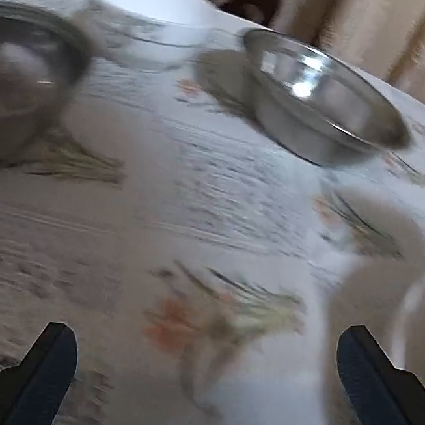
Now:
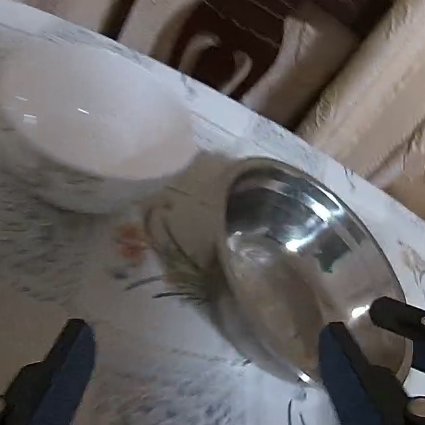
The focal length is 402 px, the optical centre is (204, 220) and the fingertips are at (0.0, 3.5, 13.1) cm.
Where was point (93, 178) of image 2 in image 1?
[161, 25]
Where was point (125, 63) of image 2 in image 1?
out of view
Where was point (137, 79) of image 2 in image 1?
out of view
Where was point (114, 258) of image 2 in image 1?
[177, 92]
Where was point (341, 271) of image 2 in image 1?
[346, 101]
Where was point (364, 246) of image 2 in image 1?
[360, 87]
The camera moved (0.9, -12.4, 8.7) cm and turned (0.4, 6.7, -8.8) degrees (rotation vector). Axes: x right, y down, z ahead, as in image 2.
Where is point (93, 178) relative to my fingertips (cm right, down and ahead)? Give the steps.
In image 1: (161, 25)
Lens distortion: too large to triangulate
Depth ≈ 17.1 cm
Right of the camera ≈ -4.9 cm
Down from the camera ≈ -1.8 cm
From the fingertips = (right, down, depth) - fingertips = (-4.9, -1.8, 17.1) - (0.0, 3.5, 13.1) = (-4.9, -5.3, 4.0) cm
Between the fingers? no
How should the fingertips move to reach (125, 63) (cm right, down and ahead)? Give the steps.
In image 1: out of view, so can't triangulate
Depth ≈ 23.9 cm
Right of the camera ≈ -5.1 cm
Down from the camera ≈ -10.0 cm
From the fingertips = (right, down, depth) - fingertips = (-5.1, -10.0, 23.9) - (0.0, 3.5, 13.1) = (-5.1, -13.5, 10.8) cm
Between the fingers? no
